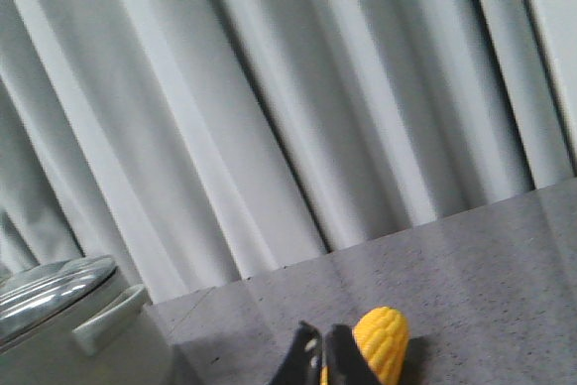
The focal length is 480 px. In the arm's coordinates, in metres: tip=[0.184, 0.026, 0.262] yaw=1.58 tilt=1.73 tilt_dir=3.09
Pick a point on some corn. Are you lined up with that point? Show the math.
Corn: at (382, 334)
Where the gripper would land if lowered straight down: below the picture
Error right in the picture: about 0.006 m
Error up in the picture: about 0.221 m
Picture right, in the arm's axes = (cos(yaw), sin(yaw)) = (cos(1.58), sin(1.58)) = (-0.009, 1.000)
Picture up, in the arm's axes = (-sin(yaw), cos(yaw)) = (-1.000, -0.009)
Move = error right * picture right + error up * picture up = 0.006 * (-0.009, 1.000) + 0.221 * (-1.000, -0.009) = (-0.221, 0.004) m
Target = tip + move = (0.184, 0.026) + (-0.221, 0.004) = (-0.037, 0.030) m
Length of the move = sqrt((-0.221)^2 + 0.004^2) = 0.221 m
Lined up (within 0.02 m)? 0.221 >= 0.02, so no
